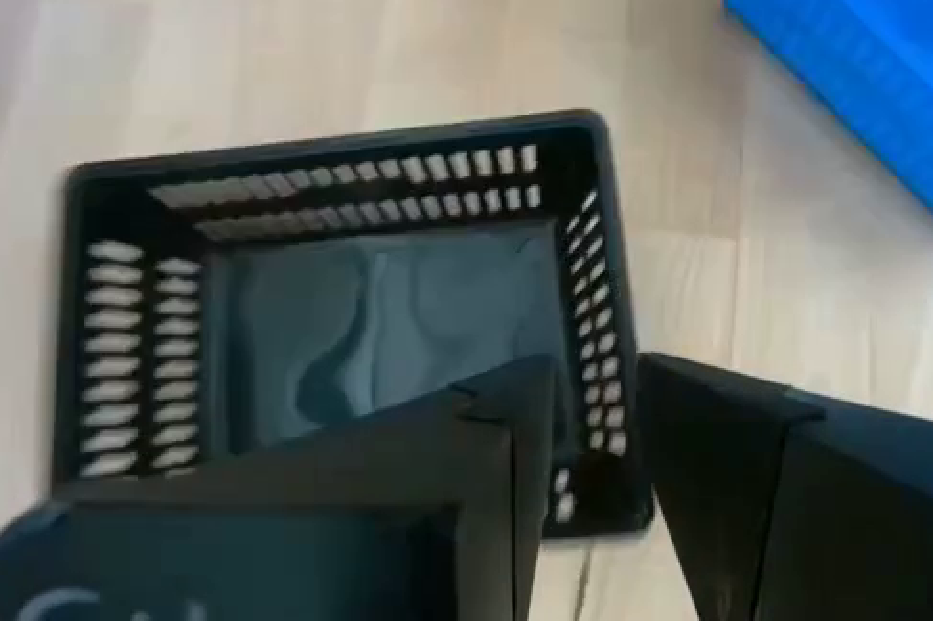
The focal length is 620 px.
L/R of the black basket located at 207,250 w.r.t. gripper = left
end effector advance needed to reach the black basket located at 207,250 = 11 centimeters
